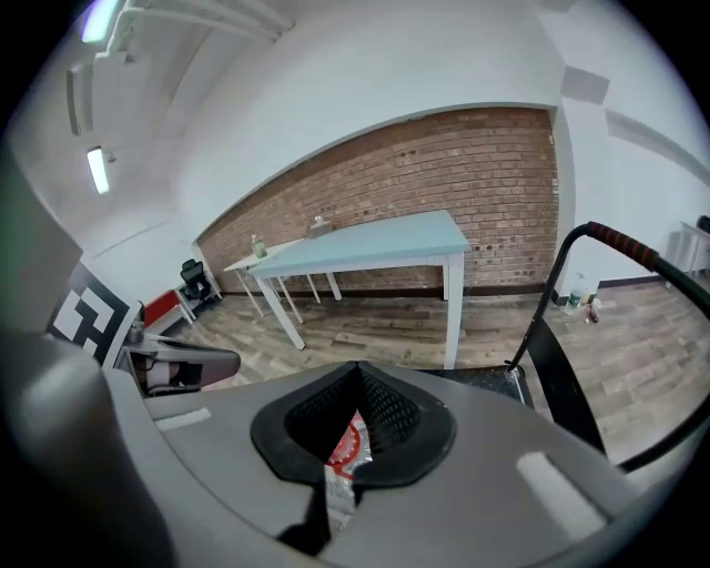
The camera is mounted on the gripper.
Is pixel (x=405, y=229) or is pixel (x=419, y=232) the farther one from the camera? pixel (x=405, y=229)
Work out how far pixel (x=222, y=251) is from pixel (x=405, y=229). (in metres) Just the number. 3.176
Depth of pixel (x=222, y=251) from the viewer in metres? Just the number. 2.497
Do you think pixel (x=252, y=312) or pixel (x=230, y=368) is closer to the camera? pixel (x=230, y=368)
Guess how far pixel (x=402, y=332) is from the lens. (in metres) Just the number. 1.187
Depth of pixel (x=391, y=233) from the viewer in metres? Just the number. 0.787
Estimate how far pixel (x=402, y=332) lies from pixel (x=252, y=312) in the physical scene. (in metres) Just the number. 2.073
